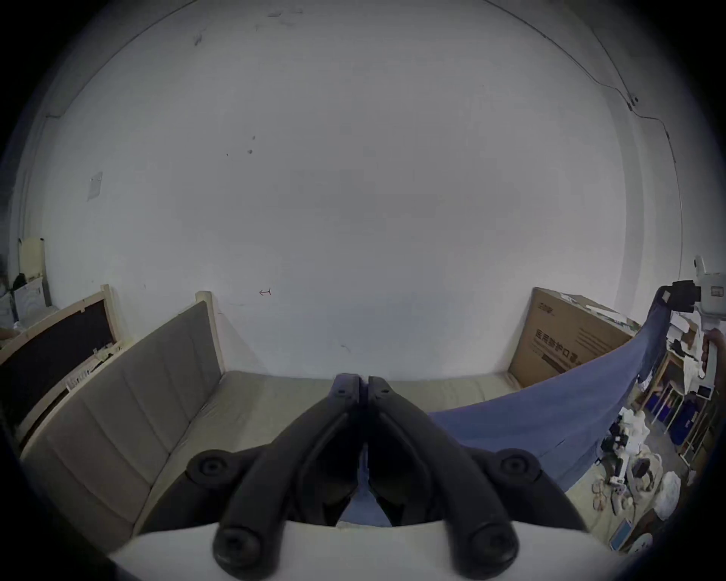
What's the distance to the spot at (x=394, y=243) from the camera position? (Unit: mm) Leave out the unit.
764
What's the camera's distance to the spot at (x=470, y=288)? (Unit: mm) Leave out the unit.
837
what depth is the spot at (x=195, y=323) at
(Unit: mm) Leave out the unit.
645
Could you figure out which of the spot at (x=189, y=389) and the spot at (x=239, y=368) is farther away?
spot at (x=239, y=368)
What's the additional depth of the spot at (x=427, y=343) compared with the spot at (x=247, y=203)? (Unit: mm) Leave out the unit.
214
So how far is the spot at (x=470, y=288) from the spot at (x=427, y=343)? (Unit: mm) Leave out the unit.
301
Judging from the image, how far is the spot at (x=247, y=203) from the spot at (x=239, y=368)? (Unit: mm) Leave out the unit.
730
